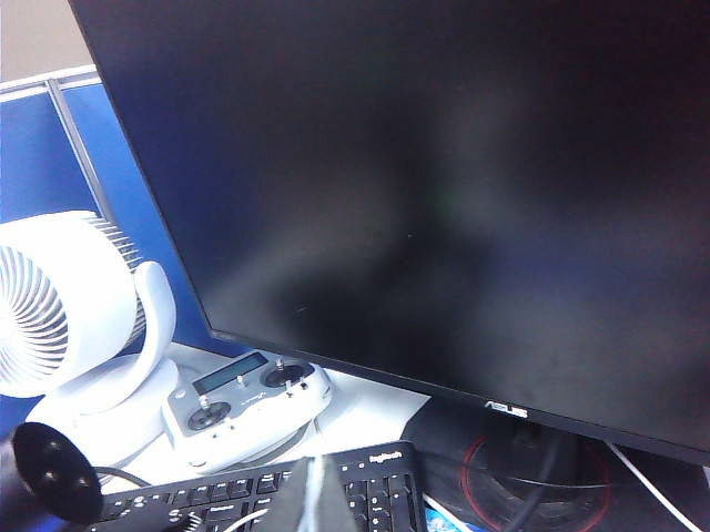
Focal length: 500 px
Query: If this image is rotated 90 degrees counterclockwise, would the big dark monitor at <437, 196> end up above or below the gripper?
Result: Above
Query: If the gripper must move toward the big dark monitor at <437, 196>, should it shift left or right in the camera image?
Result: Right
